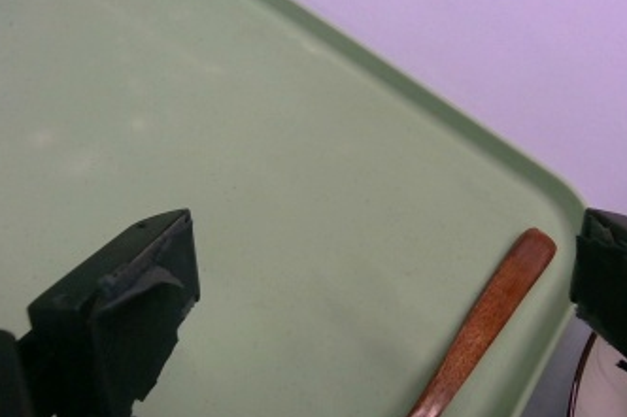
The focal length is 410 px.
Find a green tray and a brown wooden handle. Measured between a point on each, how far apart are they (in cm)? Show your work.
Green tray: at (233, 165), depth: about 19.2 cm
Brown wooden handle: at (484, 331), depth: about 16.2 cm
Gap across the image: about 12.7 cm
Depth gap = 19.2 - 16.2 = 3.0 cm
Straight-line distance = sqrt(gap across the image^2 + depth gap^2) = sqrt(12.7^2 + 3.0^2) = 13.0 cm
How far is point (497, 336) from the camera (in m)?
0.17
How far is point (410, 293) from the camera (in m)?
0.17
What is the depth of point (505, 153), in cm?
20.3
